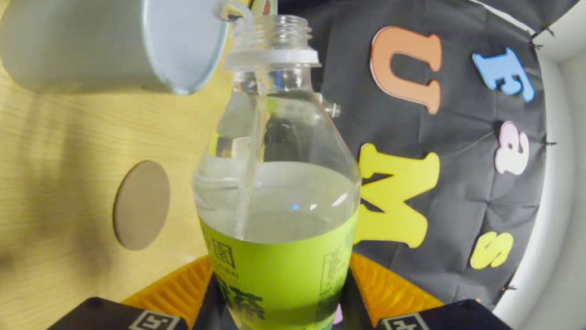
line length the bottle near (279, 208) to the round brown coaster near (141, 206) (inches):
11
excess range of pixel (506, 159) relative to pixel (391, 280) (inches):
29
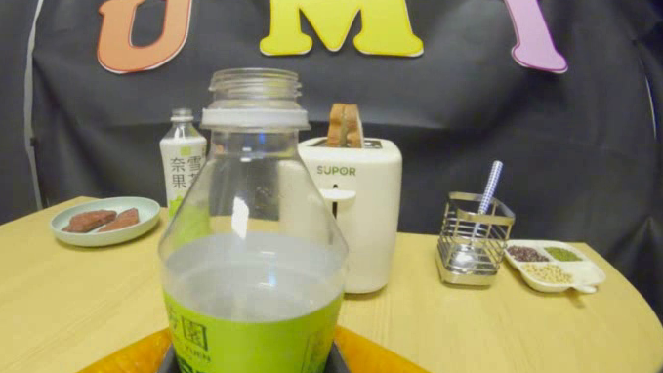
line length pixel (125, 23) to pixel (459, 247) (inches):
35
excess range of pixel (353, 3) relative to pixel (273, 245) (inches):
18
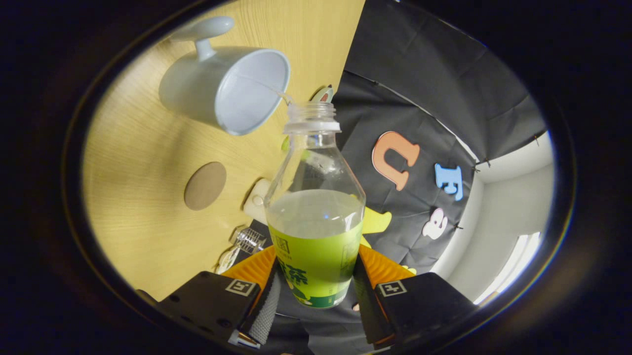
line length pixel (284, 255) to the round brown coaster near (205, 185) (inches):
11
